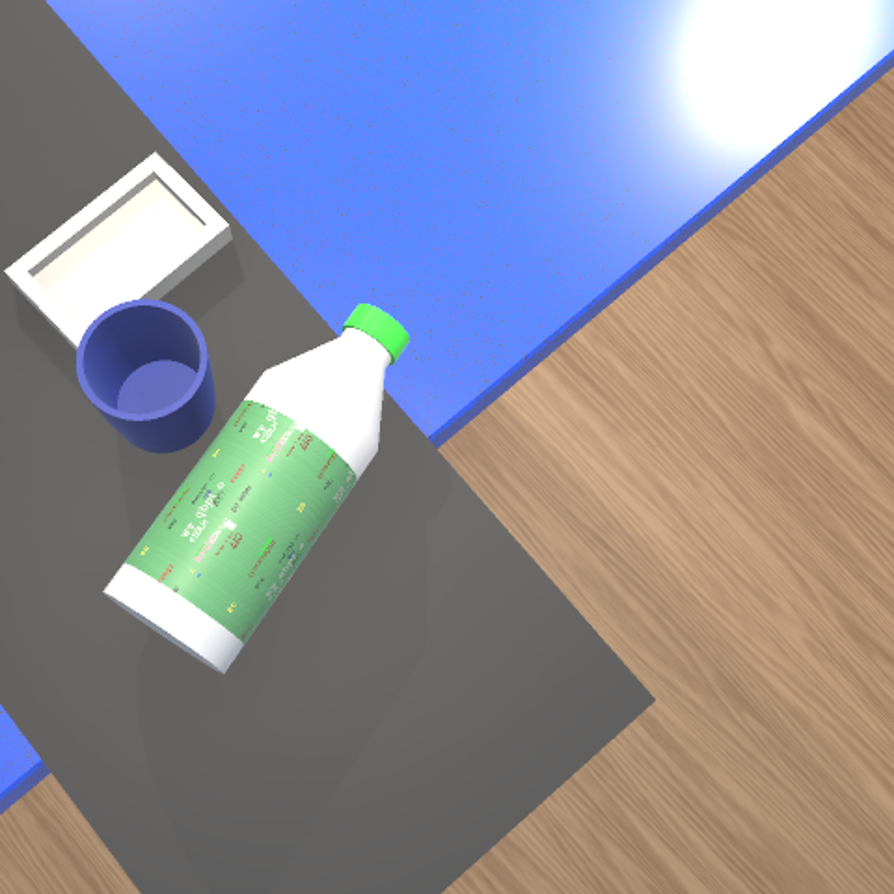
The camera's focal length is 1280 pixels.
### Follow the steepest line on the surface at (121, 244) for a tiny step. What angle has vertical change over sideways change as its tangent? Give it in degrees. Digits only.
0

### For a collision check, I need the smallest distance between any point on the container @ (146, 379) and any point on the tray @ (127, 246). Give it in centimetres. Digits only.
1.8

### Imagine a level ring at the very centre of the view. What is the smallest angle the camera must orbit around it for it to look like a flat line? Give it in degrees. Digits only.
73

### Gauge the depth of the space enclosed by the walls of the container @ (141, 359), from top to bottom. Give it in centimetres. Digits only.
5.9

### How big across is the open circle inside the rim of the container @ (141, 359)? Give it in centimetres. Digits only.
5.1

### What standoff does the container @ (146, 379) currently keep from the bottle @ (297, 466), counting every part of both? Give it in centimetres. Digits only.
1.3

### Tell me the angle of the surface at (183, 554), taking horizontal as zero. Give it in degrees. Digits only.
11

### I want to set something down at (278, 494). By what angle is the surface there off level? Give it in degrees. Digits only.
23

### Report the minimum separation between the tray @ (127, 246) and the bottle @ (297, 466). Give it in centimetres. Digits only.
7.8

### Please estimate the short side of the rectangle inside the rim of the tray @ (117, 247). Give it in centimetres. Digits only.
4.0

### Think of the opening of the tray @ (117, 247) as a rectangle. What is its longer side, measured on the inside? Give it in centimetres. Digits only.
8.1

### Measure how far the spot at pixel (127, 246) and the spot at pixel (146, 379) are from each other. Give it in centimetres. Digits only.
7.0

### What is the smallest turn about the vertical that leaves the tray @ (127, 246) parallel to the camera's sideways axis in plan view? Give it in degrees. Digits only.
45

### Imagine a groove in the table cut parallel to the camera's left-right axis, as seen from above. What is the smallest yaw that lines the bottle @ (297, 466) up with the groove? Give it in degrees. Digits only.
58

